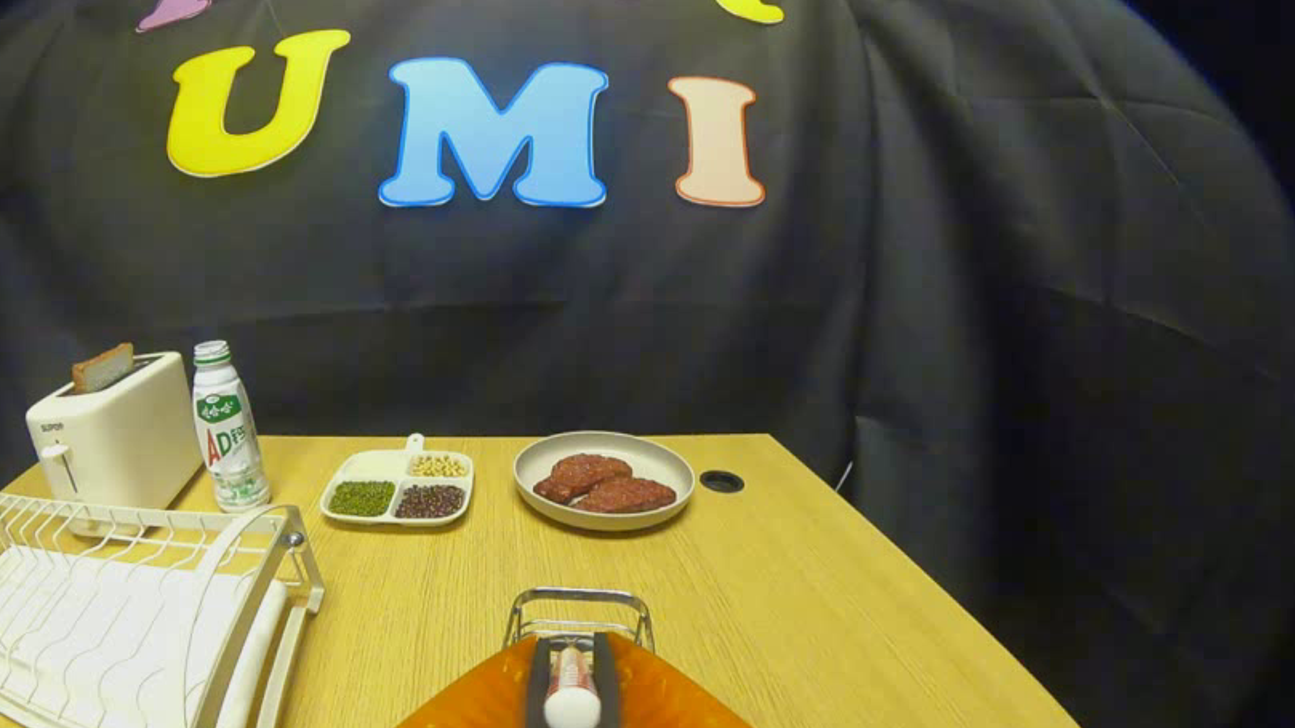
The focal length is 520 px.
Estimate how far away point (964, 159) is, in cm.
56.8
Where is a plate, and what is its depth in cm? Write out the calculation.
Pixel: (660, 466)
Endpoints: (516, 480), (693, 480)
Size in pixels = 693 - 516 = 177 px
Physical size ~ 19.7 cm
Depth = focal length * physical size / size in pixels = 520 * 19.7 / 177 = 57.9 cm
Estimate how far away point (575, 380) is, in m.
0.839
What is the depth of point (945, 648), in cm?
29.2
